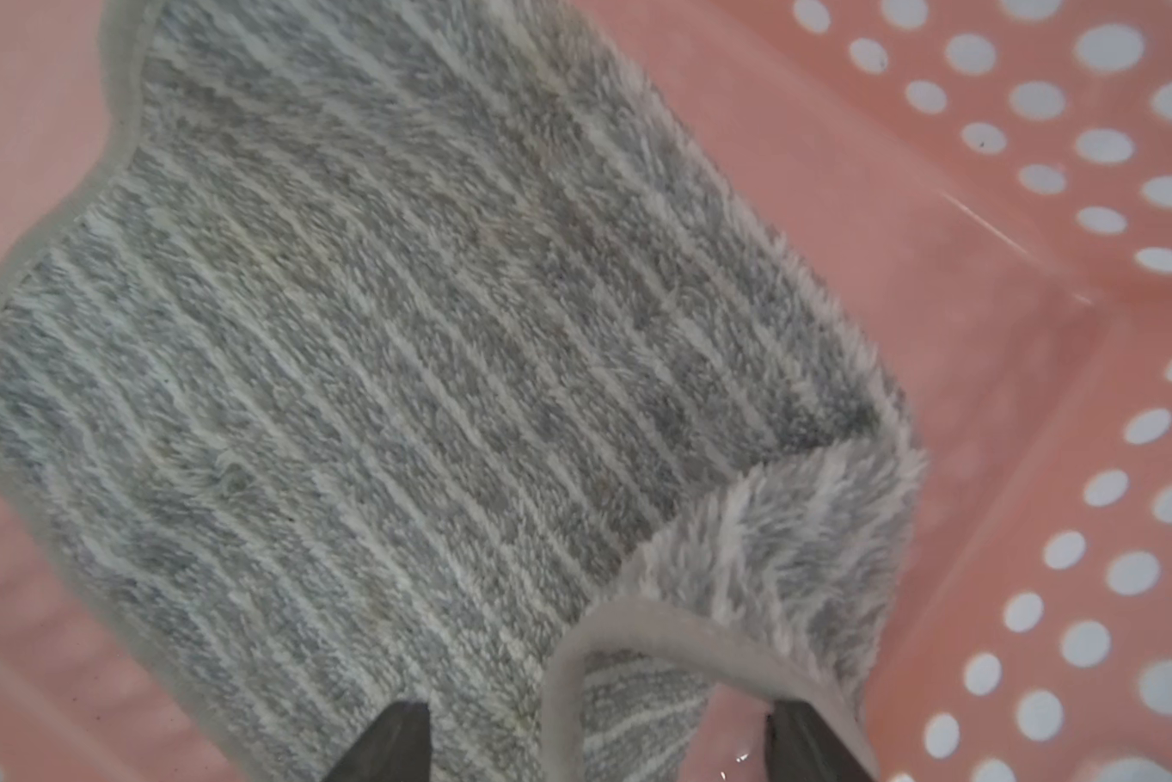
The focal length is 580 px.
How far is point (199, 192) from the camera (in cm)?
13.6
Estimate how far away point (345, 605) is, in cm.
13.9
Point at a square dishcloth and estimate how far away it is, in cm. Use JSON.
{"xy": [377, 334], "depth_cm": 13.8}
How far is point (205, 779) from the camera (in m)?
0.146
